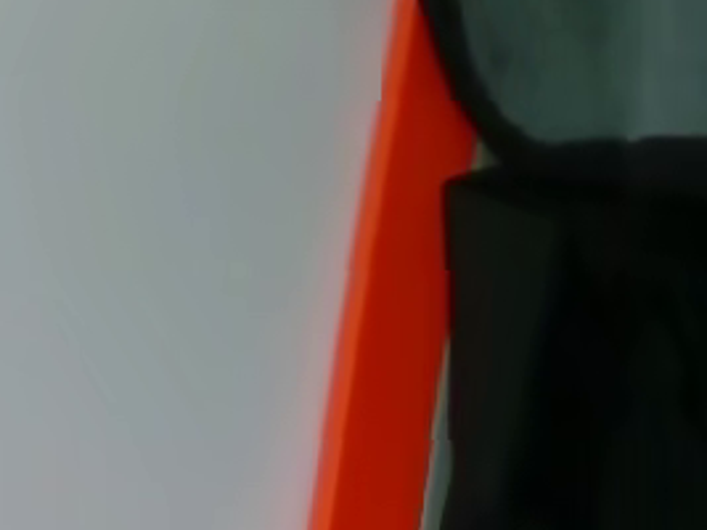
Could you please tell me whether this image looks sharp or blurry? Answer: The image looks rather blurry, with soft edges and little fine detail.
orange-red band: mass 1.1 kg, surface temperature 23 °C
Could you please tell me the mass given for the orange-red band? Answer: The mass given for the orange-red band is 1.1 kg.
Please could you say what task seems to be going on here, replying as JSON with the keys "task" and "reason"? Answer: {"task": "unclear", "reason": "The view is too close and blurry to show any definite action."}
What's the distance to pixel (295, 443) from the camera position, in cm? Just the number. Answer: 33.0
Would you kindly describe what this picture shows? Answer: It is a close-up view of a smooth pale grey surface on the left, a bright orange-red band running from top to bottom beside it, and dark, blocky shapes on the right with a greenish-grey area above them.
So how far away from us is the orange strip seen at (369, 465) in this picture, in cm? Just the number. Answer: 33.3
